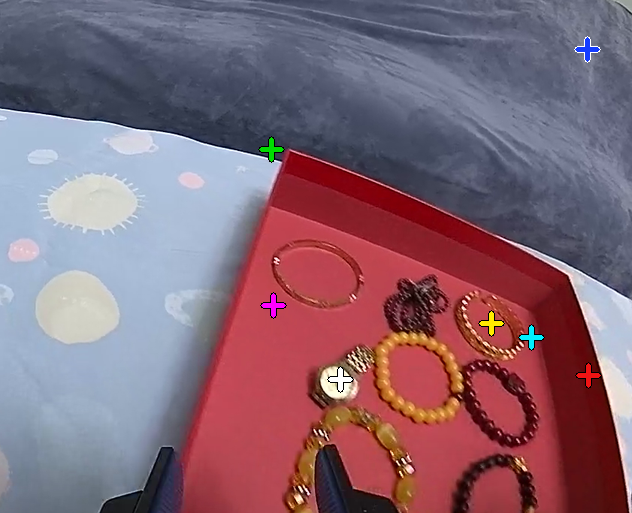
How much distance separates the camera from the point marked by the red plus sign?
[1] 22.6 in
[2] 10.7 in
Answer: [2] 10.7 in
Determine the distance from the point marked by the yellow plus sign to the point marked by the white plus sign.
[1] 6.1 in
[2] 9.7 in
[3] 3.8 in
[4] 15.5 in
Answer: [1] 6.1 in
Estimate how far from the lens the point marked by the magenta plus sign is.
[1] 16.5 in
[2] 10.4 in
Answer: [2] 10.4 in
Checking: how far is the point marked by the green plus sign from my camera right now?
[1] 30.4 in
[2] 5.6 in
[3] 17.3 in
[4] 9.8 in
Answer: [1] 30.4 in
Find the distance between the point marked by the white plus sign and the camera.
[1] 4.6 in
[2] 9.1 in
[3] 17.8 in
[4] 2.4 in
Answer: [2] 9.1 in
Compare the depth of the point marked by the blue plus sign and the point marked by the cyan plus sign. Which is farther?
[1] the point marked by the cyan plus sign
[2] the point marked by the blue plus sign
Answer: [2] the point marked by the blue plus sign
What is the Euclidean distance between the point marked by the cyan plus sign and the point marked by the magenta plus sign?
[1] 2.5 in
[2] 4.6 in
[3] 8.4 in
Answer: [3] 8.4 in
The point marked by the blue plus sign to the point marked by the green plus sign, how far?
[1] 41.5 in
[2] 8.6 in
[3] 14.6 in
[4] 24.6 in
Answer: [1] 41.5 in
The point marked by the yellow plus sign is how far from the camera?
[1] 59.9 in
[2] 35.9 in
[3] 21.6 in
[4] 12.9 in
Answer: [4] 12.9 in
